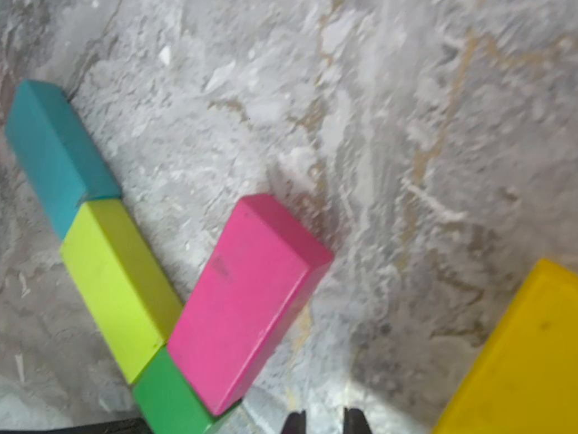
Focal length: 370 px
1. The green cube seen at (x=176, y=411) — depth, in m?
0.127 metres
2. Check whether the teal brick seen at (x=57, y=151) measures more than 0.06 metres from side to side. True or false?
false
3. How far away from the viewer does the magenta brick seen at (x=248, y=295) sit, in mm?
106 millimetres
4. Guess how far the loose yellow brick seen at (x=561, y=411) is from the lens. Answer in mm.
71 millimetres
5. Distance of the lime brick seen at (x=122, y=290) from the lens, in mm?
135 millimetres
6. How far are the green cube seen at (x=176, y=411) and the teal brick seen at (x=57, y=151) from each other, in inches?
4.1 inches
